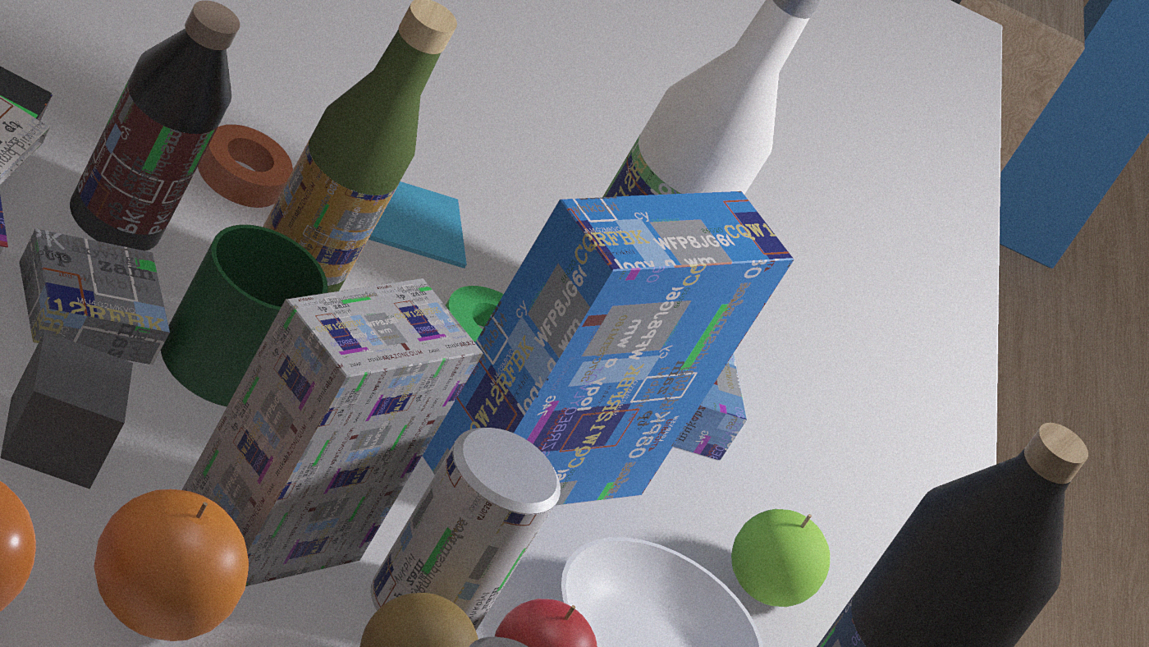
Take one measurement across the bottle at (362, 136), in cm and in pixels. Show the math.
Physical size ≈ 5.9 cm
Edges: (322, 114), (409, 162)
Size in pixels = √((409 - 322)² + (162 - 114)²) = 99 px
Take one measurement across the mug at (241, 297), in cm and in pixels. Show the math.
Physical size ≈ 10.7 cm
Edges: (173, 376), (292, 240)
Size in pixels = √((292 - 173)² + (376 - 240)²) = 181 px
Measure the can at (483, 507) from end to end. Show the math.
Physical size ≈ 10.0 cm
Edges: (433, 593), (525, 439)
Size in pixels = √((525 - 433)² + (593 - 439)²) = 179 px
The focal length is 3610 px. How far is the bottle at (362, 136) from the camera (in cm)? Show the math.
Distance = focal length × physical size / size in pixels = 3610 × 5.9 / 99 = 215.1 cm
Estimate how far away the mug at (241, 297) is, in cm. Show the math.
Distance = focal length × physical size / size in pixels = 3610 × 10.7 / 181 = 213.4 cm
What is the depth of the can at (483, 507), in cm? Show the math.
Distance = focal length × physical size / size in pixels = 3610 × 10.0 / 179 = 201.7 cm
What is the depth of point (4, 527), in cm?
186.2
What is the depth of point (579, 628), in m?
2.04
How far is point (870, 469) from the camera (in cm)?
239.1
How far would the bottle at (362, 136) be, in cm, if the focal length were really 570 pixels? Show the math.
Distance = focal length × physical size / size in pixels = 570 × 5.9 / 99 = 34.0 cm
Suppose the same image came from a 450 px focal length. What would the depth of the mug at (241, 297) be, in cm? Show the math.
Distance = focal length × physical size / size in pixels = 450 × 10.7 / 181 = 26.6 cm
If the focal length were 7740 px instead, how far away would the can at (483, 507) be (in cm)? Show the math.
Distance = focal length × physical size / size in pixels = 7740 × 10.0 / 179 = 432.4 cm
